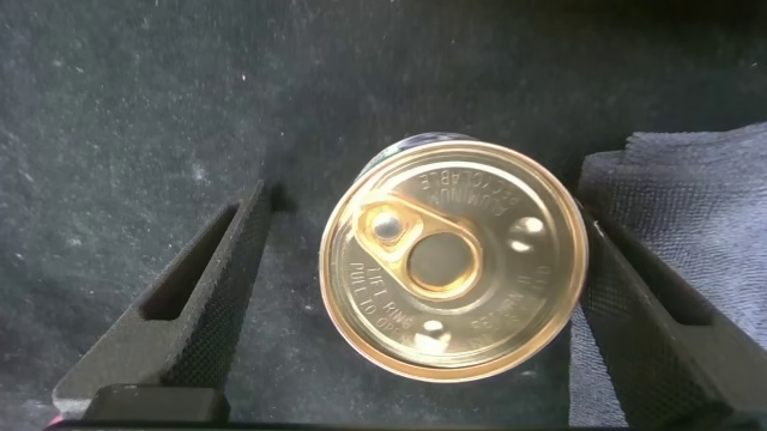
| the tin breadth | 2.5 inches. |
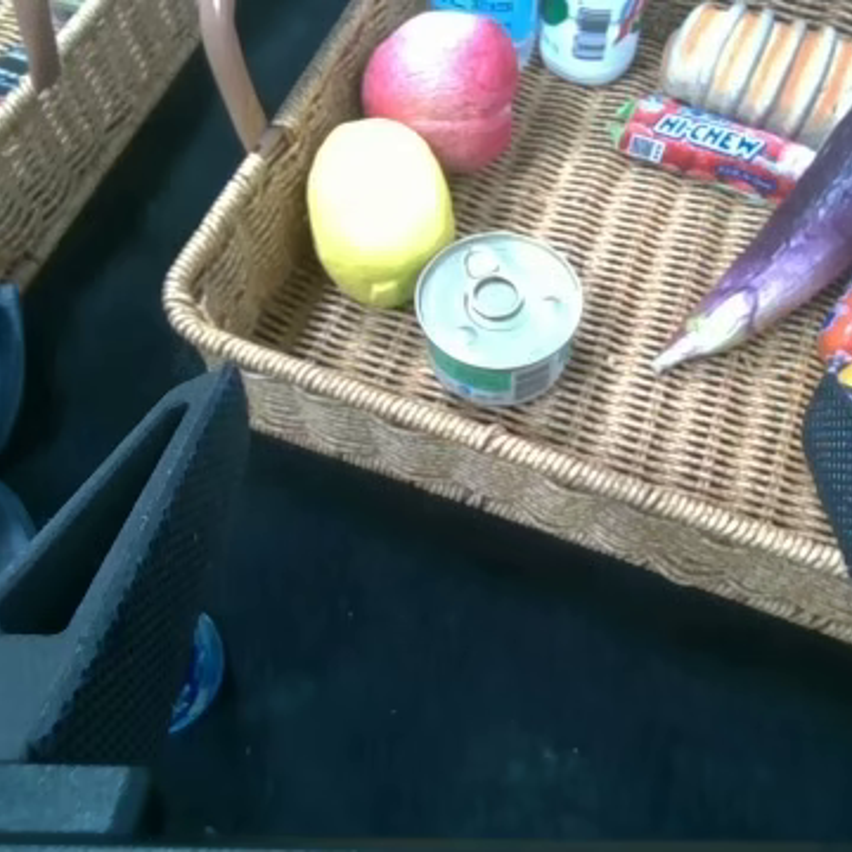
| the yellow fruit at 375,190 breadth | 2.3 inches. |
